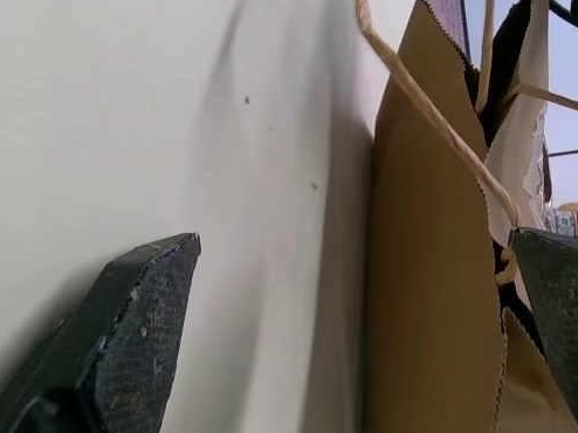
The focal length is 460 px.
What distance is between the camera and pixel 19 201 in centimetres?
7.6

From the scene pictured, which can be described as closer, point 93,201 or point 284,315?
point 93,201

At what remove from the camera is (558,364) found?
0.084m

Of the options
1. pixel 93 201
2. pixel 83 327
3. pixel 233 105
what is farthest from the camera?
pixel 233 105

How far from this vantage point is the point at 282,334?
0.155 m

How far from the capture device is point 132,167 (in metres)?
0.100

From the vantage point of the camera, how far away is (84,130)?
0.090 meters

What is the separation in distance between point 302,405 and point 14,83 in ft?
0.432

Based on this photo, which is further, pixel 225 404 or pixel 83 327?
pixel 225 404

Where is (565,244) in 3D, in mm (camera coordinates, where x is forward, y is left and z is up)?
(82, -51, -5)

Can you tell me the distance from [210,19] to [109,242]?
0.076m

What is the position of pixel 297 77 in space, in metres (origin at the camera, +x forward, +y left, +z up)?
(0.188, -0.004, 0.057)

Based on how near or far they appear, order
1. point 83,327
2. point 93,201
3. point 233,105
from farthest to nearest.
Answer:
point 233,105 → point 93,201 → point 83,327

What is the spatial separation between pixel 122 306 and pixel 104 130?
4.3cm

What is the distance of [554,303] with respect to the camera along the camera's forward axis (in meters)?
0.085

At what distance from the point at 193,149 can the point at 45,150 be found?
4.3 cm

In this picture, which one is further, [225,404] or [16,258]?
[225,404]

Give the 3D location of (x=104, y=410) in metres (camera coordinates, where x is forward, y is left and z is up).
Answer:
(0.062, 0.024, -0.026)

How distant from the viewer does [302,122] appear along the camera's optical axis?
0.616 feet

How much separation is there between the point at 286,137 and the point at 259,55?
0.101ft

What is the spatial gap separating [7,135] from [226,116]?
6.8 centimetres

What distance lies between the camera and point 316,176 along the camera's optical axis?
19.5 centimetres

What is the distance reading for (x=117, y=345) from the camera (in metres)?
0.065
